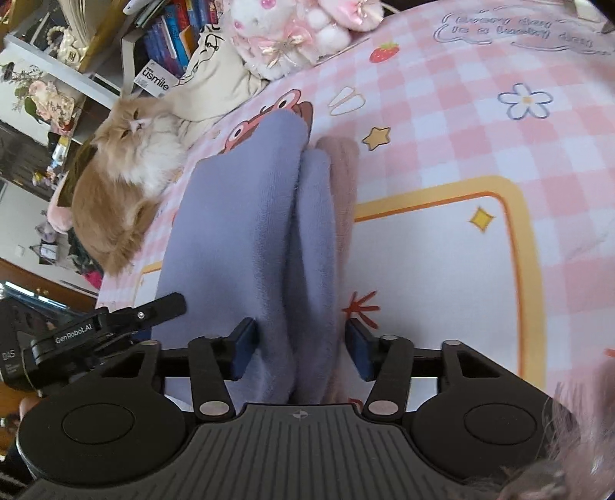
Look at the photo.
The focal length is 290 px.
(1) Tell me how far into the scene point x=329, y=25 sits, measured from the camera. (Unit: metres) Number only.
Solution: 0.269
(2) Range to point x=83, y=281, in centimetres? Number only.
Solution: 211.0
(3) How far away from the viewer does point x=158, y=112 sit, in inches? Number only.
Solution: 18.1
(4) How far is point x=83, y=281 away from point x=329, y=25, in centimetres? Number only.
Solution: 279.2
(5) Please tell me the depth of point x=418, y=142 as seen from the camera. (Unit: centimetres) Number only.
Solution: 18.3
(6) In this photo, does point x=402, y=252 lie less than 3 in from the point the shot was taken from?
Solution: No.
